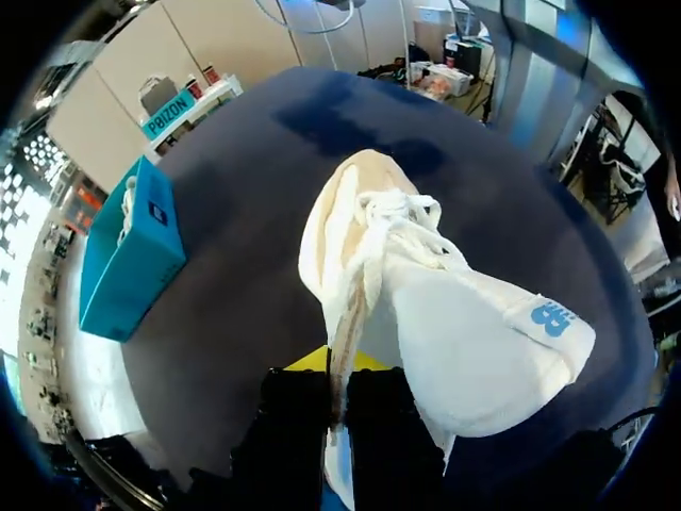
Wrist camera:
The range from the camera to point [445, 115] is 37.1 centimetres.
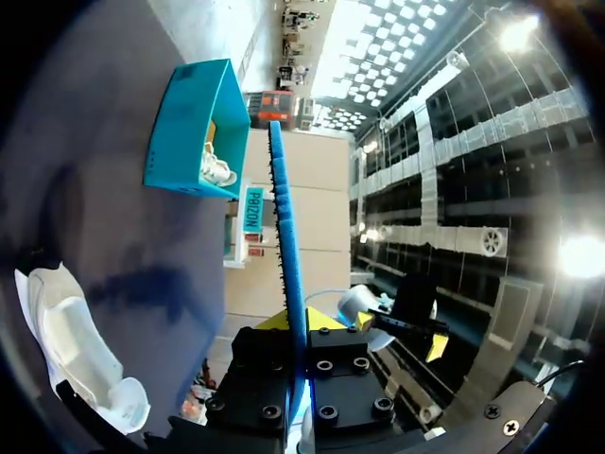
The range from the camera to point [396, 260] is 581.0 centimetres.
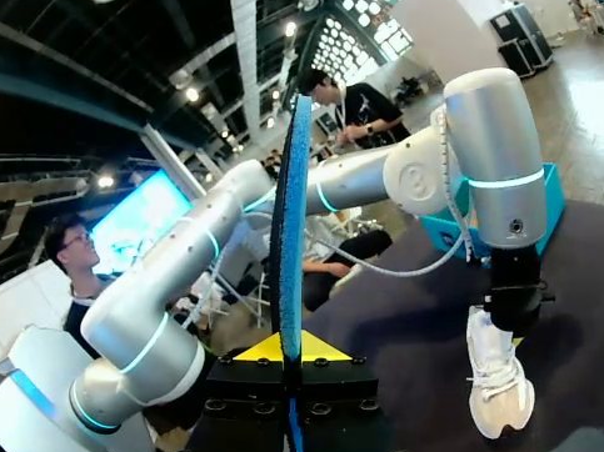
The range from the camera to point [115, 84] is 374.3 centimetres.
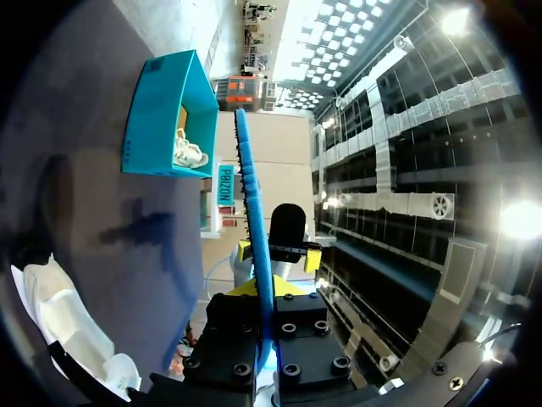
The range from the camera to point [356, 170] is 580.6 centimetres.
